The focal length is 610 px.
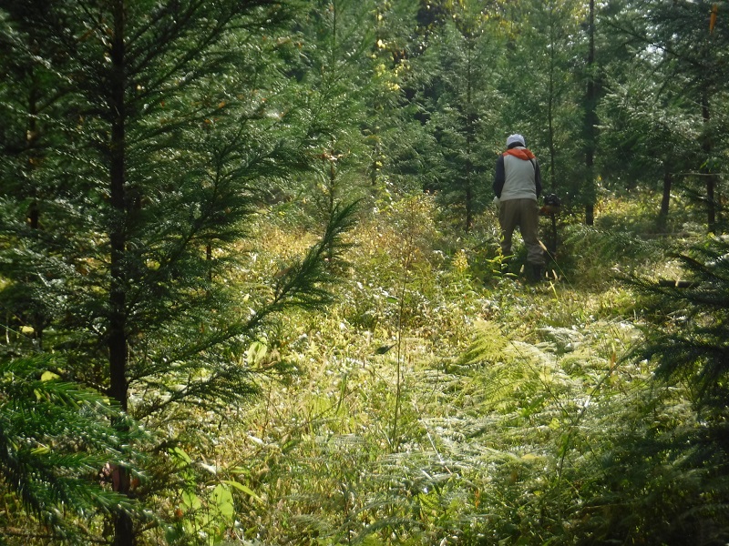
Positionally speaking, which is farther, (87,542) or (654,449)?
(87,542)

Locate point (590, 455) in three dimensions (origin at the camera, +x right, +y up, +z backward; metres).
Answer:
(1.02, -0.83, -2.78)

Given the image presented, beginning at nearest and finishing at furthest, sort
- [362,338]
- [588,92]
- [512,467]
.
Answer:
1. [512,467]
2. [362,338]
3. [588,92]

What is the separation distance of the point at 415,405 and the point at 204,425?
4.88 feet

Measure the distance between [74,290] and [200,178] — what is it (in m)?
0.88

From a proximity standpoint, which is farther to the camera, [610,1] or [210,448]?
[610,1]

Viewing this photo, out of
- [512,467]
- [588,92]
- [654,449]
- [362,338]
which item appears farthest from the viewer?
[588,92]

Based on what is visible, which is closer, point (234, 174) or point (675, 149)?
point (234, 174)

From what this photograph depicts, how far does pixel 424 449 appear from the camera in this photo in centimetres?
360

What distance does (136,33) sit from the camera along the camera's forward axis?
3031 mm

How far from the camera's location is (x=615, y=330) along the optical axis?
4.75 m

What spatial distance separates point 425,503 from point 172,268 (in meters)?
1.75

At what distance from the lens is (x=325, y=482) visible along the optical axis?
12.2 feet

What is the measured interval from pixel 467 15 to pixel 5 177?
49.0 feet

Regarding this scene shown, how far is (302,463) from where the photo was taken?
3.95 m

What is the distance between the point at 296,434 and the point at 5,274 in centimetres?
229

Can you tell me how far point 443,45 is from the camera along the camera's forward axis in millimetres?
18797

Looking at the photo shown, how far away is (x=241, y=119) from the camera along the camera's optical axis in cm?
332

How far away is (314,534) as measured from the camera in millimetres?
3428

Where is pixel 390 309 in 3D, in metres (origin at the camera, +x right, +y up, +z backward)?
(0.32, -0.46, -7.57)

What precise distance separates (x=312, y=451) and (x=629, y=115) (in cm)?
633

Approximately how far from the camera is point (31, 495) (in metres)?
1.30

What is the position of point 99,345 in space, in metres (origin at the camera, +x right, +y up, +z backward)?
(-1.29, -0.35, -2.98)
